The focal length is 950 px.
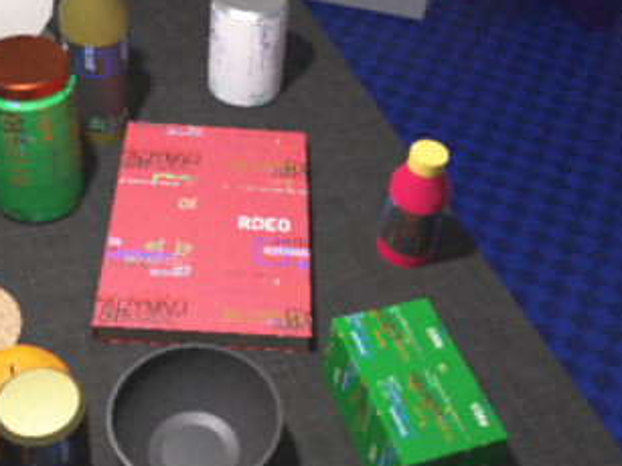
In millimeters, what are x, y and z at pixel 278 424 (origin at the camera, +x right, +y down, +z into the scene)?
(-22, 128, 638)

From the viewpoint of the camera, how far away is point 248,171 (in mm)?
857

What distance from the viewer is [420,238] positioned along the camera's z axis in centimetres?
79.7

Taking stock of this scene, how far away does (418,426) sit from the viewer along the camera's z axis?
632 millimetres

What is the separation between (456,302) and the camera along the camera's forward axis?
0.801 meters

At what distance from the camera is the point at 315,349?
0.750 m

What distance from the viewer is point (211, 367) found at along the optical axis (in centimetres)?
68.6

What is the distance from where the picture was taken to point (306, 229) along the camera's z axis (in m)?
0.813

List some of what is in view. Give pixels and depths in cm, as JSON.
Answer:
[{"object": "box", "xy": [412, 406], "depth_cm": 64.2}, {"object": "can", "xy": [43, 442], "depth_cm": 51.9}]

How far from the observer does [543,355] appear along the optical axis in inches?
30.40
